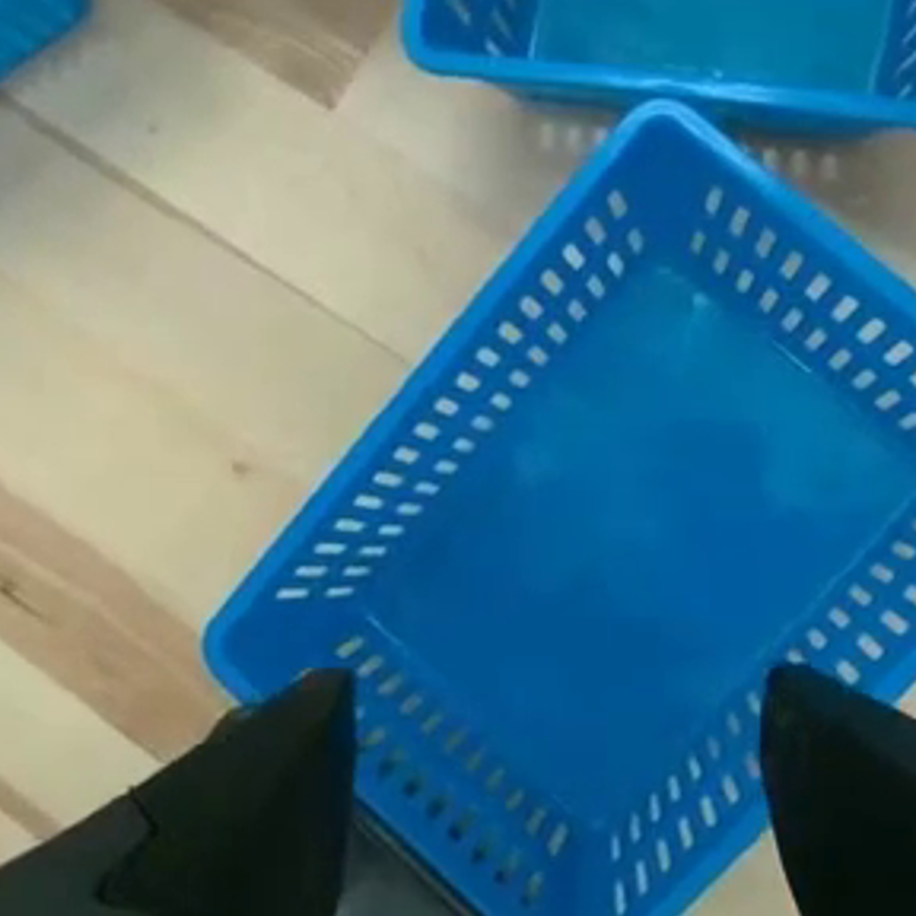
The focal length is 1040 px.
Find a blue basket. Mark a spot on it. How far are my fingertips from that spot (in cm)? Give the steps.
Where the fingertips would meet: pixel (566, 706), depth: about 10.9 cm
Blue basket: pixel (704, 475), depth: about 25.9 cm
Forward = object depth - fingertip depth = 25.9 - 10.9 = 15.0 cm
Right of the fingertips: about 4.9 cm
Down from the fingertips: about -3.2 cm
Straight-line distance = sqrt(forward^2 + right^2 + down^2) = sqrt(15.0^2 + 4.9^2 + (-3.2)^2) = 16.1 cm
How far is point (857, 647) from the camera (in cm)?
22.2
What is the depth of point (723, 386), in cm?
25.7
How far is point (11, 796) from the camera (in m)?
0.31
